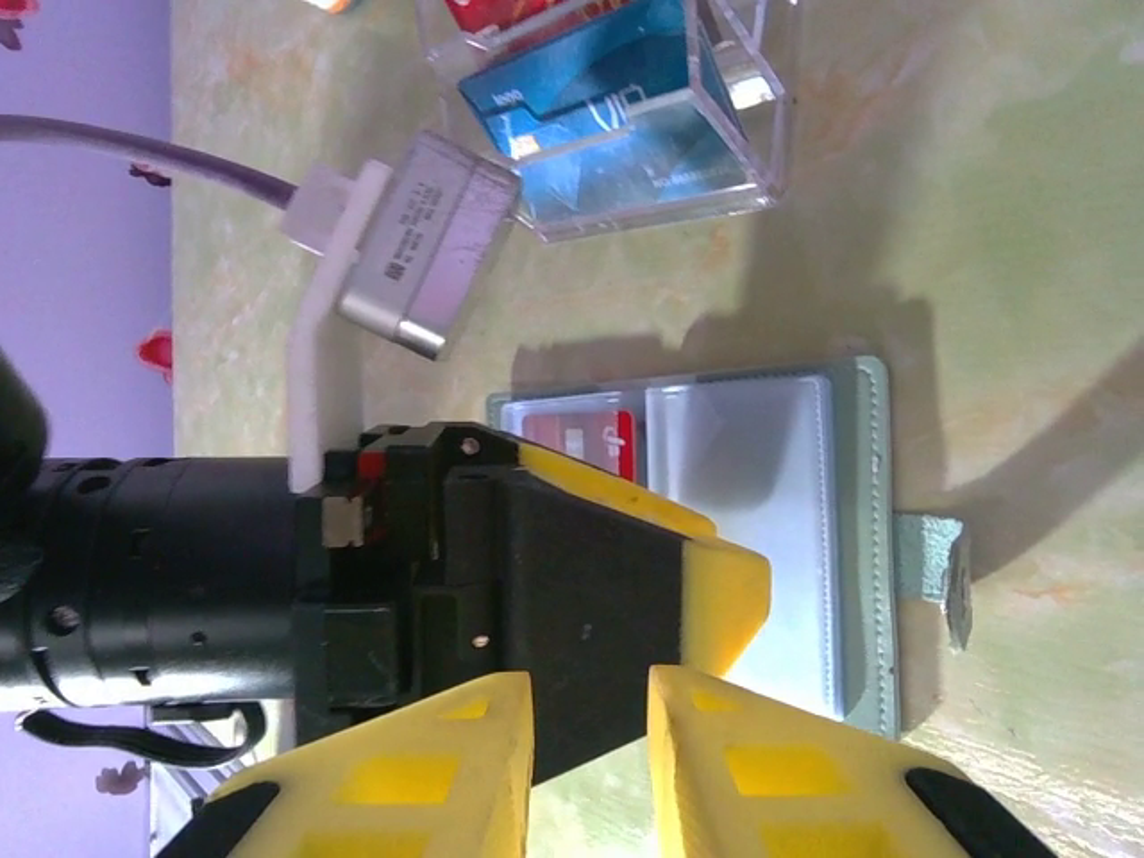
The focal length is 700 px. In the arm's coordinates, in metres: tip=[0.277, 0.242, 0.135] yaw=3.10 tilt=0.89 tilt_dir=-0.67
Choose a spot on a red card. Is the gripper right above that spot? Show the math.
Red card: pixel (597, 438)
Where the gripper would land: (917, 580)
Gap right in the picture ≈ -0.102 m
Gap up in the picture ≈ 0.040 m
Picture right, in the arm's axes = (cos(yaw), sin(yaw)) = (cos(3.10), sin(3.10)) = (-0.999, 0.042)
Picture up, in the arm's axes = (-sin(yaw), cos(yaw)) = (-0.042, -0.999)
Move = gap right × picture right + gap up × picture up = -0.102 × (-0.999, 0.042) + 0.040 × (-0.042, -0.999) = (0.100, -0.044) m
New position = tip + move = (0.277, 0.242) + (0.100, -0.044) = (0.377, 0.198) m
Distance to move = √(0.100² + (-0.044)²) = 0.109 m
Lined up (within 0.02 m)? 0.109 ≥ 0.02, so no
